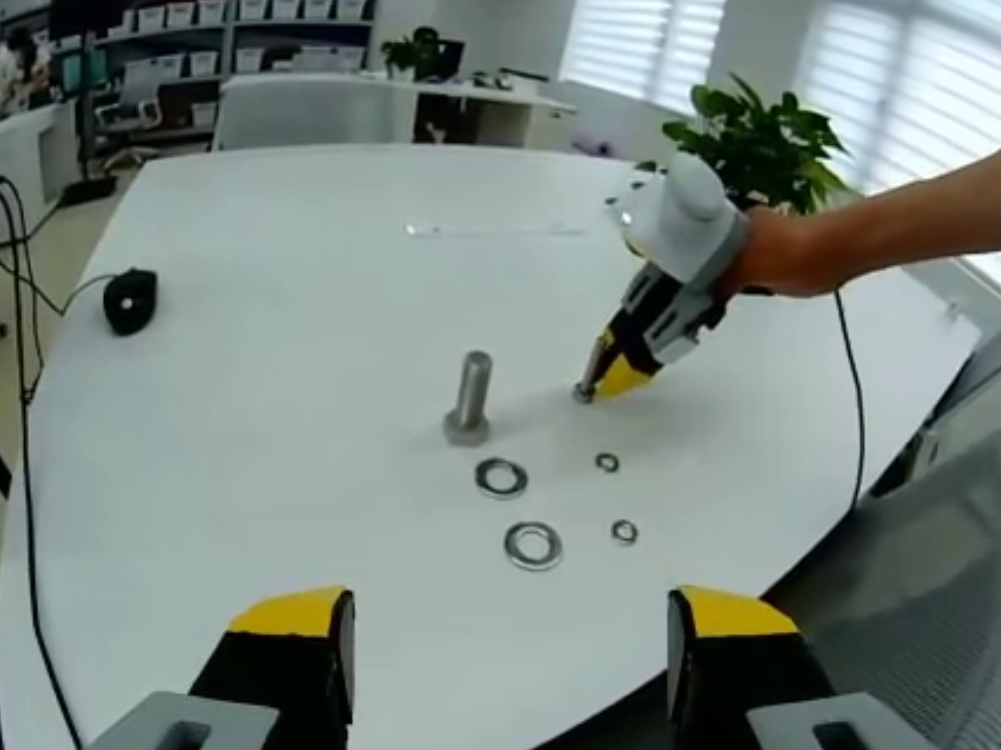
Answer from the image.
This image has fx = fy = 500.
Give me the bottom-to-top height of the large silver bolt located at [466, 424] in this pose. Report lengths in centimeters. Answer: approximately 6.6 centimeters
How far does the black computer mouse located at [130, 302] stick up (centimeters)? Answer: approximately 3.5 centimeters
